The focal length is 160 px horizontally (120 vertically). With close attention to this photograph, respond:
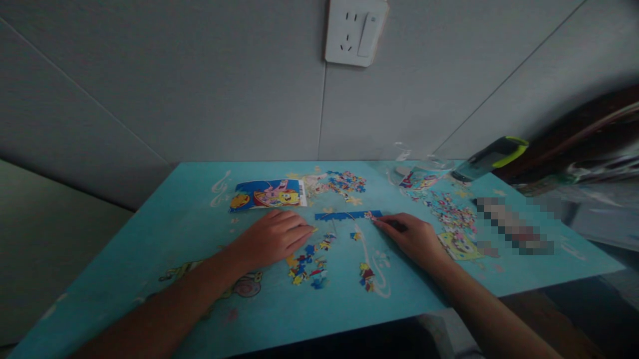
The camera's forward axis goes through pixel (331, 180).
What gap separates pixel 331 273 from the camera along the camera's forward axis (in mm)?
255

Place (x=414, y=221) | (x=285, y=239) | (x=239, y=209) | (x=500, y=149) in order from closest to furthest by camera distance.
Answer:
1. (x=285, y=239)
2. (x=414, y=221)
3. (x=239, y=209)
4. (x=500, y=149)

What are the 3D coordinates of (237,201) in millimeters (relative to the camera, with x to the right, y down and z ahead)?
(-202, 61, 332)

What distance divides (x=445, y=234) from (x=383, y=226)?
147mm

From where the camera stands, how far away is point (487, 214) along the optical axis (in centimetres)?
41.8

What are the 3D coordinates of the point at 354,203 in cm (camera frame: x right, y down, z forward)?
(5.6, 7.3, 37.3)

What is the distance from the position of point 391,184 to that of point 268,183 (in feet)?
1.078

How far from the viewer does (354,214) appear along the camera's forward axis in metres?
0.348

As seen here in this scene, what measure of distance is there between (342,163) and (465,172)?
16.31 inches

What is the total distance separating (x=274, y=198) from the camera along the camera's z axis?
13.49 inches

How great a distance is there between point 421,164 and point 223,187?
47.6 centimetres

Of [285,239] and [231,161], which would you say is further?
[231,161]

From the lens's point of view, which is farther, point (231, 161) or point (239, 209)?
point (231, 161)

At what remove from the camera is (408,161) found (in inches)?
18.21

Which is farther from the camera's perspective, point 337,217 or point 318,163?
point 318,163

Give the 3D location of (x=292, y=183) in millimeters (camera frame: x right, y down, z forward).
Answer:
(-98, 9, 386)

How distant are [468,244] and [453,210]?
10.0 centimetres

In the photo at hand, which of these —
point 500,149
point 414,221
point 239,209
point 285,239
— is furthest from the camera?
point 500,149

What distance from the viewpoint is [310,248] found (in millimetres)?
283

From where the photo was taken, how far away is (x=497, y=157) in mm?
385

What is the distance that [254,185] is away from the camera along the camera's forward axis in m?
0.375

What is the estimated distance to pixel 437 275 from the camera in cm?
24.2

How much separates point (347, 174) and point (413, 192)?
193 millimetres
